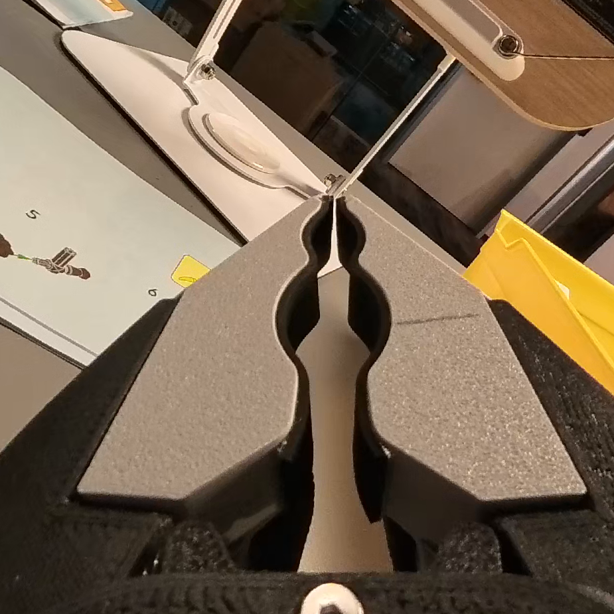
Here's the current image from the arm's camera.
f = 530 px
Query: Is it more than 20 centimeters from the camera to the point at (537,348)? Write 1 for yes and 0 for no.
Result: 0
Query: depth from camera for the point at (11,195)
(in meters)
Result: Around 0.206 meters.
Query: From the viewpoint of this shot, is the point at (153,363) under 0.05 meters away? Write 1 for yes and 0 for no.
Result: 0
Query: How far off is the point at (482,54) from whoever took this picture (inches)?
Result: Around 10.9 inches.
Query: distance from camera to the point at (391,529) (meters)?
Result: Around 0.214 meters.
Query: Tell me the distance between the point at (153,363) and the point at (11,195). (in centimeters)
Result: Around 15.7 centimeters.
